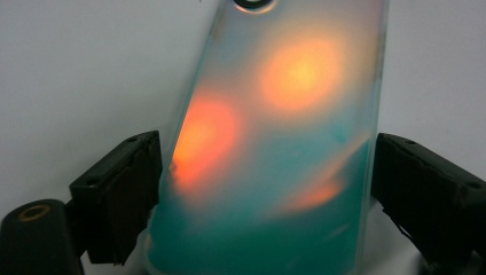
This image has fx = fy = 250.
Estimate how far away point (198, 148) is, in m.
0.09
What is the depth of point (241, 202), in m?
0.09
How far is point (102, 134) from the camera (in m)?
0.10
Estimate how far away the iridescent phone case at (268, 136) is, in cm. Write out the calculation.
Real span ~ 6.9 cm
Endpoints: (181, 128), (372, 146)
Apparent span = sqrt((372 - 181)**2 + (146 - 128)**2) = 192 px
Distance = focal length * real span / apparent span = 250 * 6.9 / 192 = 9.0 cm
